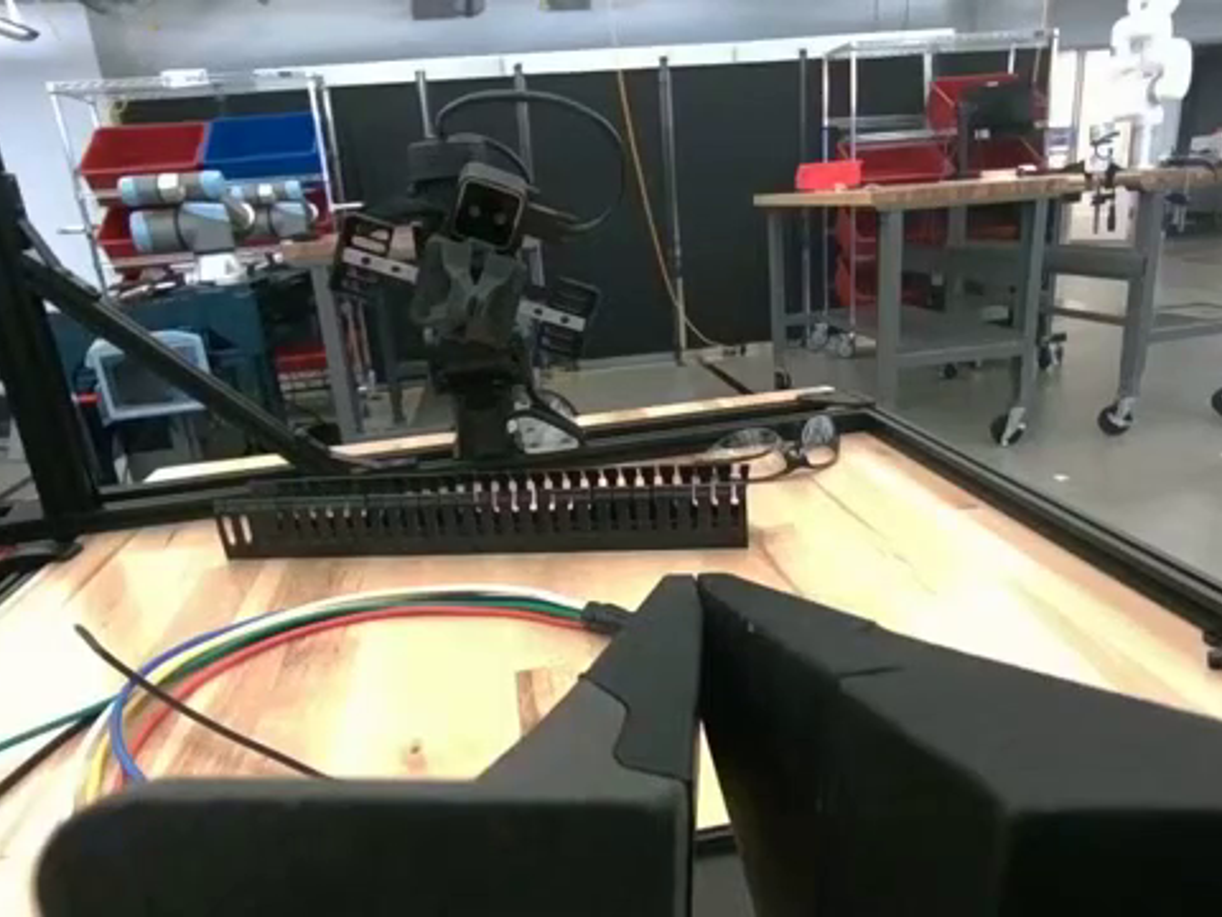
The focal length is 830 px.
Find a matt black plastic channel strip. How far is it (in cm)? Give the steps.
Pixel: (647, 508)
Edge pixels: (217, 517), (744, 505)
Size in the image = √((744 − 217)² + (517 − 505)²) = 527 px
Actual size ≈ 40.4 cm
Distance = focal length × actual size / size in the image = 830 × 40.4 / 527 = 63.6 cm
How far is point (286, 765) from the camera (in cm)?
38.9
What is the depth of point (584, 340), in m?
0.603
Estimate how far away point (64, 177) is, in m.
4.445
